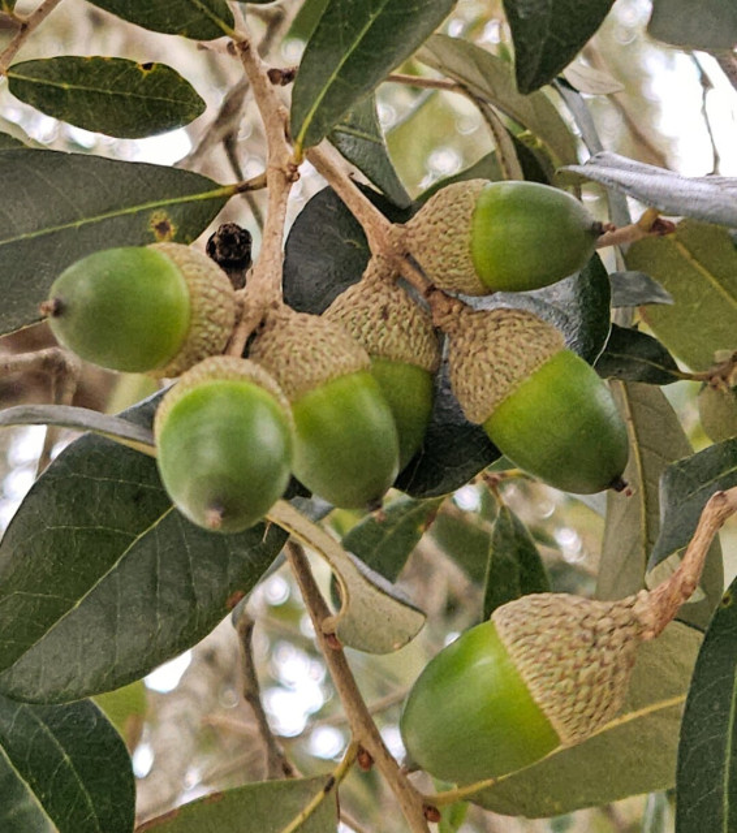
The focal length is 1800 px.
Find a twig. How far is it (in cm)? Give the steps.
Pixel: (257, 706)
Edges: (244, 605), (279, 777)
Size in pixels = sqrt((279 - 244)^2 + (777 - 605)^2) = 176 px
Actual size: about 2.2 cm
Distance from the camera = focal length * actual size / size in pixels = 1800 * 2.2 / 176 = 22.5 cm
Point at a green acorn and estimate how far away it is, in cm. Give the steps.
Pixel: (522, 685)
Edges: (408, 752), (645, 617)
Size in pixels = sqrt((645 - 408)^2 + (752 - 617)^2) = 273 px
Actual size: about 2.5 cm
Distance from the camera = focal length * actual size / size in pixels = 1800 * 2.5 / 273 = 16.5 cm
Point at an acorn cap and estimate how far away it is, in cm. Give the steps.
Pixel: (572, 656)
Edges: (535, 594), (610, 719)
Size in pixels = sqrt((610 - 535)^2 + (719 - 594)^2) = 146 px
Actual size: about 1.3 cm
Distance from the camera = focal length * actual size / size in pixels = 1800 * 1.3 / 146 = 16.0 cm
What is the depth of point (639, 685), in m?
0.185
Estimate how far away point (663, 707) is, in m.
0.185
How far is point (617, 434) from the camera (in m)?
0.161
